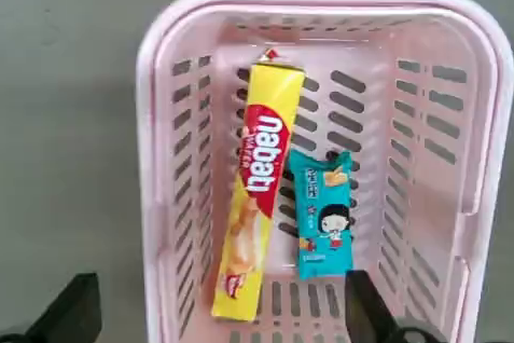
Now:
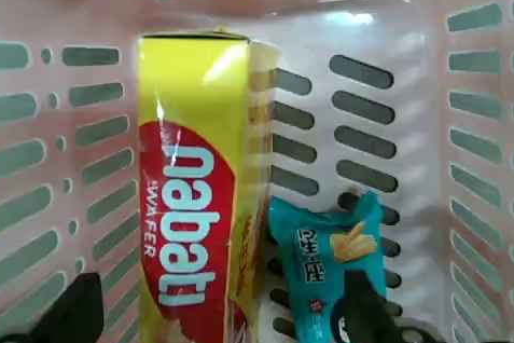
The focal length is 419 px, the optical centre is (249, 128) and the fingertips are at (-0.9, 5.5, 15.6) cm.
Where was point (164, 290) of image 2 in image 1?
[250, 183]
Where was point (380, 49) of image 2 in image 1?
[360, 70]
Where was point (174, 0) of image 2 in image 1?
[247, 29]
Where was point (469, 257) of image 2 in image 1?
[394, 188]
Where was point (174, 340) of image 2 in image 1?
[252, 207]
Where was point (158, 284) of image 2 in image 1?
[248, 180]
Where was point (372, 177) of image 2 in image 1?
[347, 142]
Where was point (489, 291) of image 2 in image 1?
[404, 207]
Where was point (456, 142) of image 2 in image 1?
[394, 126]
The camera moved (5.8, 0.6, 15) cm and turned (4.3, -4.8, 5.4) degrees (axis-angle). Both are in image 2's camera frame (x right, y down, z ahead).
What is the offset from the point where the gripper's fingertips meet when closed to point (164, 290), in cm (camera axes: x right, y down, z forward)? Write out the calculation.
Same point in image 1: (250, 183)
Lens distortion: small
Corrected for the turn = (250, 183) rotated by (-4.3, 4.8, -5.4) degrees = (292, 214)
Shift in x = 292 − 164 = 128 px
Pixels from centre = 292 − 249 = 43 px
Depth = (focal length × move right − pixels from centre × move ahead) / shift = (419 × 5.8 − 43 × 15) / 128 = (2430.2 − 645) / 128 = 1785.2 / 128 = 13.9 cm
Right of the camera = (x − centre x) × depth / focal length = (164 − 249) × 13.9 / 419 = -2.8 cm
Down from the camera = (y − centre y) × depth / focal length = (290 − 128) × 13.9 / 419 = 5.4 cm
From the fingertips = (right, down, depth) − fingertips = (-2.8, 5.4, 13.9) − (-0.9, 5.5, 15.6) = (-1.9, -0.1, -1.7) cm
Would closing now pinch that exact spot? yes
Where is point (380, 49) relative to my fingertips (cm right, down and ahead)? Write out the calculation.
Same point in image 1: (360, 70)
Lens distortion: small
Corrected for the turn = (360, 70) rotated by (-4.3, 4.8, -5.4) degrees = (393, 89)
Shift in y = 89 − 49 = 40 px
Pixels from centre = 89 − 128 = -39 px
Depth = (focal length × move down − pixels from centre × move ahead) / shift = (419 × 0.6 − (-39) × 15) / 40 = (251.4 − (-585)) / 40 = 836.4 / 40 = 20.9 cm
Right of the camera = (x − centre x) × depth / focal length = (380 − 249) × 20.9 / 419 = 6.5 cm
Down from the camera = (y − centre y) × depth / focal length = (49 − 128) × 20.9 / 419 = -3.9 cm
From the fingertips = (right, down, depth) − fingertips = (6.5, -3.9, 20.9) − (-0.9, 5.5, 15.6) = (7.4, -9.4, 5.3) cm
Would closing now pinch that exact spot? no
